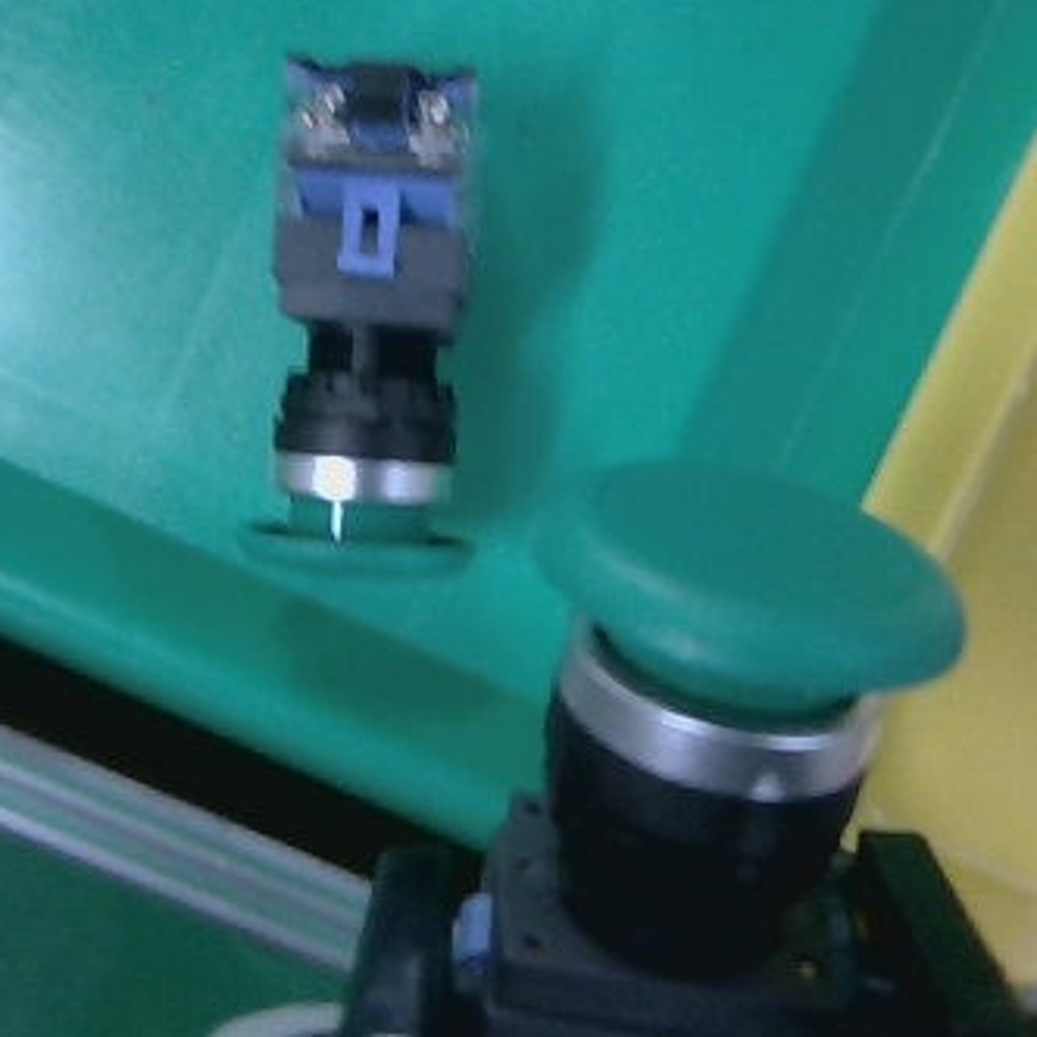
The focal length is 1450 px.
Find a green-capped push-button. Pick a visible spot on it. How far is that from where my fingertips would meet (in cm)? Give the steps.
Where the fingertips would meet: at (650, 926), depth ~ 16.0 cm
Green-capped push-button: at (769, 604), depth ~ 12.9 cm
Ahead = object depth - fingertip depth = 12.9 - 16.0 = -3.1 cm
Right of the fingertips ~ 0.8 cm
Down from the fingertips ~ -4.0 cm
Straight-line distance = sqrt(ahead**2 + right**2 + down**2) = sqrt((-3.1)**2 + 0.8**2 + (-4.0)**2) = 5.1 cm
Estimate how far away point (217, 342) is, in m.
0.259
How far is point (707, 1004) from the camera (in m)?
0.123
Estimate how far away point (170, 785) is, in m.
0.244
